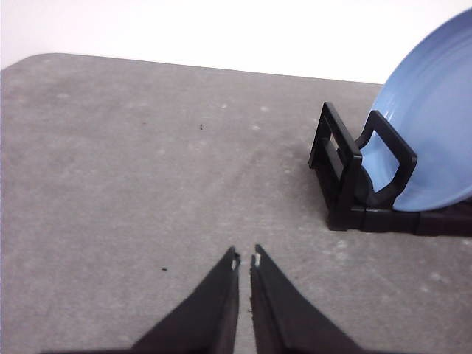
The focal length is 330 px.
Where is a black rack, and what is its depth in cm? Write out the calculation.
Pixel: (359, 208)
Edges: (388, 230), (393, 129)
Apparent size = sqrt((393 - 388)^2 + (230 - 129)^2) = 101 px
Real size ≈ 9.6 cm
Depth = focal length * real size / apparent size = 330 * 9.6 / 101 = 31.4 cm
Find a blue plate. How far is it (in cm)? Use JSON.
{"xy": [425, 99], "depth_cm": 36.1}
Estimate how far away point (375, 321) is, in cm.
23.4
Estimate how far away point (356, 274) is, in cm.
26.9
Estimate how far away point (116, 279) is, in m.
0.241
